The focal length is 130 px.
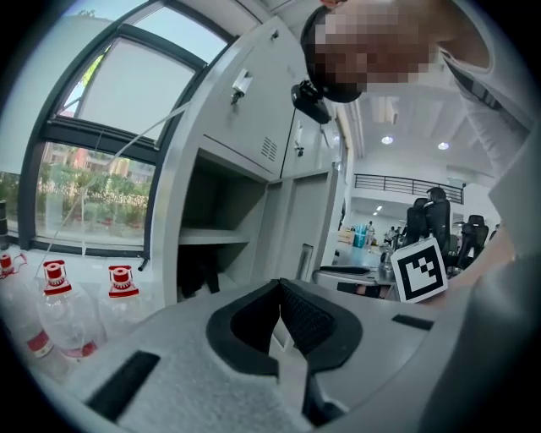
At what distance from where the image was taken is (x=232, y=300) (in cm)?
7.2

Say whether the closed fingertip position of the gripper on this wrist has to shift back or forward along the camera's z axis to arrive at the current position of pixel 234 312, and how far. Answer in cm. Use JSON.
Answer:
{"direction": "back", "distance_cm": 5.1}

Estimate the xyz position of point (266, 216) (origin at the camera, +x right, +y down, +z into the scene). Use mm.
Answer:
(-22, -2, 418)

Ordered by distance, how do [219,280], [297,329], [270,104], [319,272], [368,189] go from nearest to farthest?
1. [297,329]
2. [319,272]
3. [270,104]
4. [219,280]
5. [368,189]

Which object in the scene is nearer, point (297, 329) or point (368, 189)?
point (297, 329)

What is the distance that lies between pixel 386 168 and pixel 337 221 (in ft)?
20.68

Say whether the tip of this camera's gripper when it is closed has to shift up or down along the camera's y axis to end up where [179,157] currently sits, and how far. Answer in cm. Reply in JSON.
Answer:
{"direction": "up", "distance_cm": 16.8}

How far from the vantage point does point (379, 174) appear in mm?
4845

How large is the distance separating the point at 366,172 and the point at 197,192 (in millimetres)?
7079

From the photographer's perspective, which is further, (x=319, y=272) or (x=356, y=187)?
(x=356, y=187)

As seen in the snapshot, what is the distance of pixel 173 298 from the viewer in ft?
0.72

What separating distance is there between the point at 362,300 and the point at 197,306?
0.10 meters

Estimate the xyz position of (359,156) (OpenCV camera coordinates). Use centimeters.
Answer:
(441.0, -305.9, 546.6)

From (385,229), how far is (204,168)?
7193mm

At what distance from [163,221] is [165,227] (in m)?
0.01

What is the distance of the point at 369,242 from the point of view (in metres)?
4.18

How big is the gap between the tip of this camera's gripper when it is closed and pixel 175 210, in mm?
235

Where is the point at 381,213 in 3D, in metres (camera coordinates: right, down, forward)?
(5.242, -0.149, 5.112)

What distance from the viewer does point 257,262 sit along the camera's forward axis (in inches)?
16.25

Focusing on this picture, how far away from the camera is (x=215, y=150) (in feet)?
0.84

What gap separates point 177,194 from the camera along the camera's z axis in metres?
0.21

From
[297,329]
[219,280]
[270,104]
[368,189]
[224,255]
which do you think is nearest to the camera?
[297,329]

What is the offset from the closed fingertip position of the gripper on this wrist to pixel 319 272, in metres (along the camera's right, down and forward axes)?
(0.071, 0.041, 0.089)

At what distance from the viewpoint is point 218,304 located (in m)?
0.07

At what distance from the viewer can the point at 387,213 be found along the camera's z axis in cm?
492.5

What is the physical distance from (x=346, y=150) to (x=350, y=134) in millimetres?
951

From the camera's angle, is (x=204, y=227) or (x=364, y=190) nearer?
(x=204, y=227)
